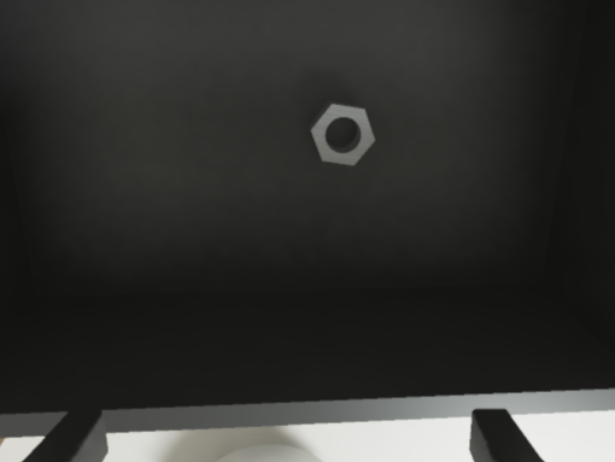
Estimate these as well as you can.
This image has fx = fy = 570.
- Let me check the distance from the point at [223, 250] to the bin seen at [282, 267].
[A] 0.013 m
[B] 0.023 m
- B
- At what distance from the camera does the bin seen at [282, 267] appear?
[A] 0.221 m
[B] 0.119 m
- A
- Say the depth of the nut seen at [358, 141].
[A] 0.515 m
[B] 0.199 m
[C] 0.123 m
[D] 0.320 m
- B
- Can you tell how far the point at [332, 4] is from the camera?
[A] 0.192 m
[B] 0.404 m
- A
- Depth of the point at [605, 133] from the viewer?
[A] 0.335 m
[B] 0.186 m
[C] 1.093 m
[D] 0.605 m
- B
